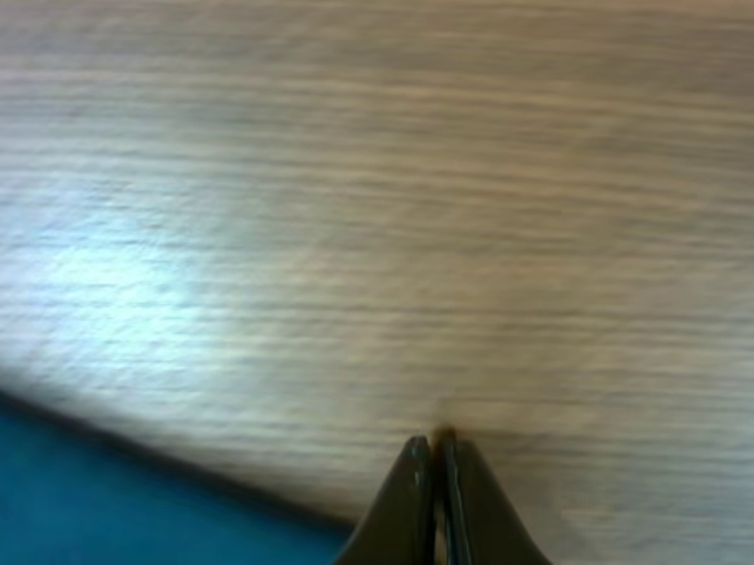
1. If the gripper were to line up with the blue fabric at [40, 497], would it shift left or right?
Left!
